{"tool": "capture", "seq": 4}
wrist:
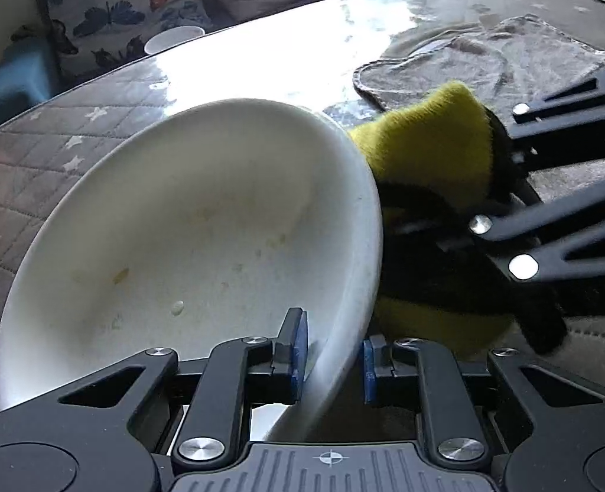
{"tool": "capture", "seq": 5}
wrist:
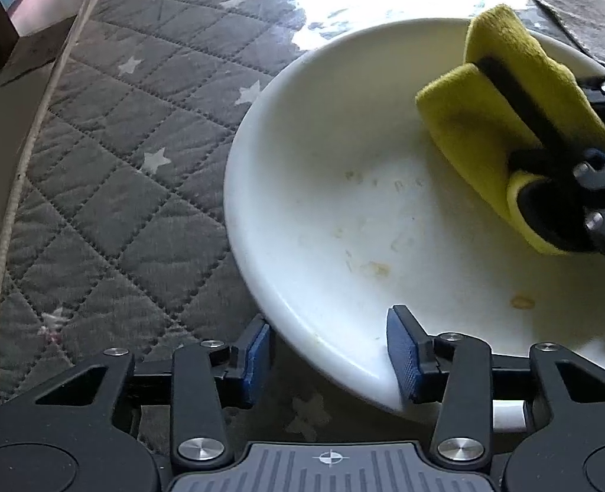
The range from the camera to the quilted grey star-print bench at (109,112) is 29 cm.
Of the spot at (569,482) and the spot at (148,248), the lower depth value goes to the spot at (569,482).
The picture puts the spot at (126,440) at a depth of 6 cm.
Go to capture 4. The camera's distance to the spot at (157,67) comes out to 48 cm.
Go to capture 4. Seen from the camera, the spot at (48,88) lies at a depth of 109 cm.
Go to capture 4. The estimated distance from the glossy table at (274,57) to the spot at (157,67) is 15 cm.
